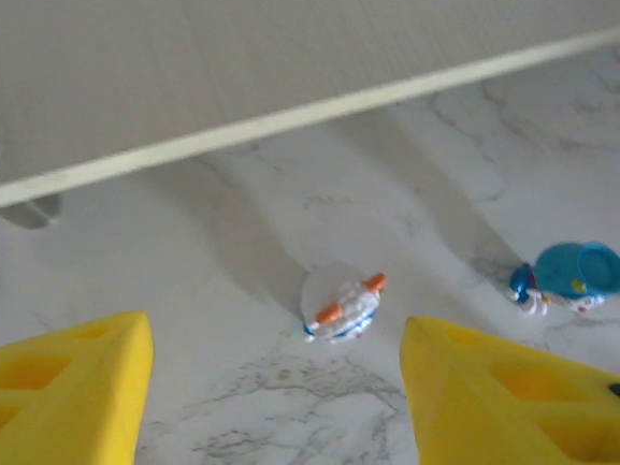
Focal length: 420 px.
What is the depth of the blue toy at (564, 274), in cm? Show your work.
Actual size ≈ 2.7 cm
Edges: (564, 243), (564, 306)
Size in pixels = 306 − 243 = 63 px
Depth = focal length × actual size / size in pixels = 420 × 2.7 / 63 = 18.0 cm
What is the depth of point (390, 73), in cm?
16.0
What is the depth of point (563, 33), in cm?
17.7
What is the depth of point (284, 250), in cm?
20.0
